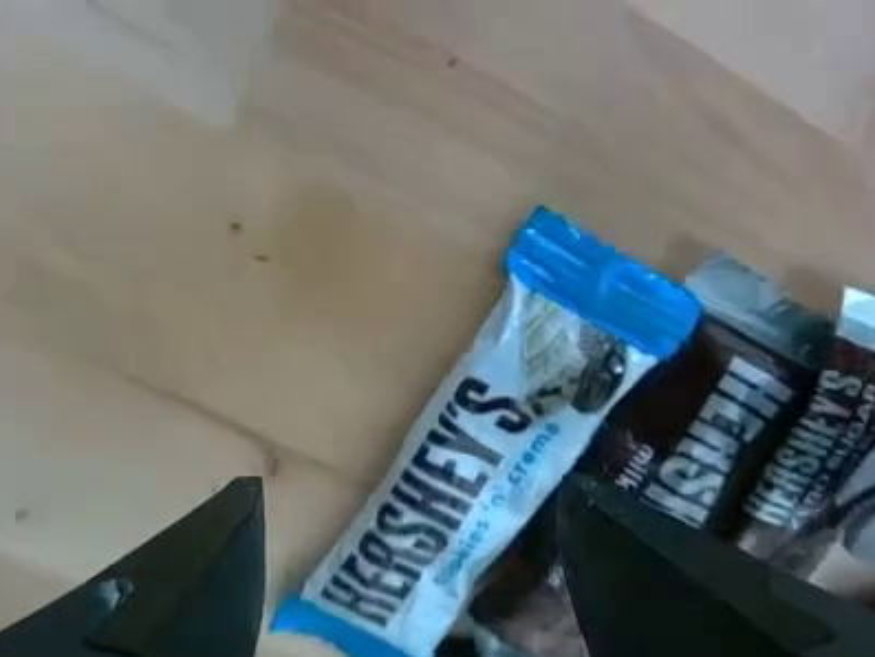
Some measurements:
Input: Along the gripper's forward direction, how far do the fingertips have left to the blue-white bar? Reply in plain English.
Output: Around 0.5 inches forward.
